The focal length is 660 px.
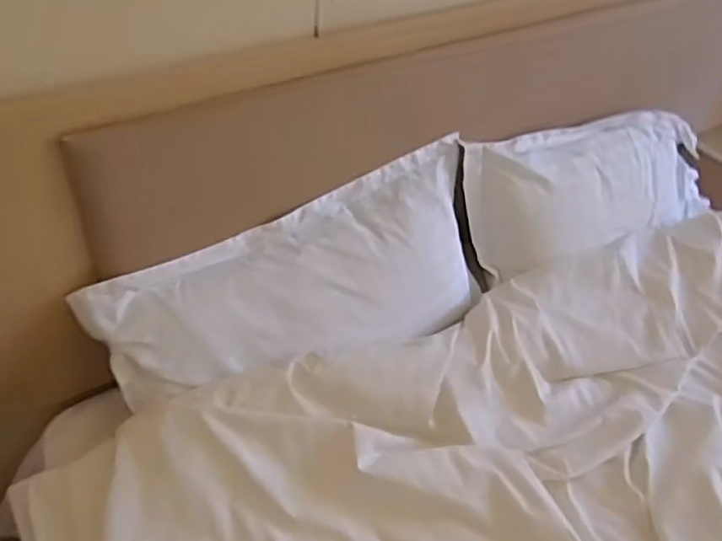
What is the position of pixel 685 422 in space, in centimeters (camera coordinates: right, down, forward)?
(59.3, 27.8, 121.4)

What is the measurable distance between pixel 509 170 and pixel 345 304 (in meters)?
0.458

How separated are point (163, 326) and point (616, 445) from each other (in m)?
0.796

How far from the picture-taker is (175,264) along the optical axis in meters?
1.092

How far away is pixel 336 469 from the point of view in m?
1.044

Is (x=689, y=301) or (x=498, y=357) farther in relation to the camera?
(x=689, y=301)

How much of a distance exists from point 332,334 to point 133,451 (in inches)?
14.87

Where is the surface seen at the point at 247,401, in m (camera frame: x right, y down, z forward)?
(-0.180, 0.209, 1.057)

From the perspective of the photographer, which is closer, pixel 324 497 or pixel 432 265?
pixel 324 497

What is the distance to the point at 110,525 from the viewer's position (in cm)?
95.7

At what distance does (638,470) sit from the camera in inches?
44.54

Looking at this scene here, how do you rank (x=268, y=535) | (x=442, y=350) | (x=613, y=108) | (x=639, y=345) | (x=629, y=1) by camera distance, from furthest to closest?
(x=613, y=108) → (x=629, y=1) → (x=639, y=345) → (x=442, y=350) → (x=268, y=535)

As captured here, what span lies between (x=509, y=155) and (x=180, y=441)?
0.835m

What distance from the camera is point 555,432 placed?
1169 millimetres

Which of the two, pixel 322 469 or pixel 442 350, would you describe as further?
pixel 442 350

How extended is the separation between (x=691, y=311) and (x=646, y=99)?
37.48 inches

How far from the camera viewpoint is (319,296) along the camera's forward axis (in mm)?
1159

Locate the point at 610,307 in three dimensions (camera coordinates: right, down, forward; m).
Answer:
(0.517, 0.078, 1.378)

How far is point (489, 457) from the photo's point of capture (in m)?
1.105

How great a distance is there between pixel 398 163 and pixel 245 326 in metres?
0.422

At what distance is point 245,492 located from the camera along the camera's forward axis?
100.8cm

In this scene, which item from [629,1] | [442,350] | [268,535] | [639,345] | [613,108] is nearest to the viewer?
[268,535]

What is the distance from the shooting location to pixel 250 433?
3.413 ft
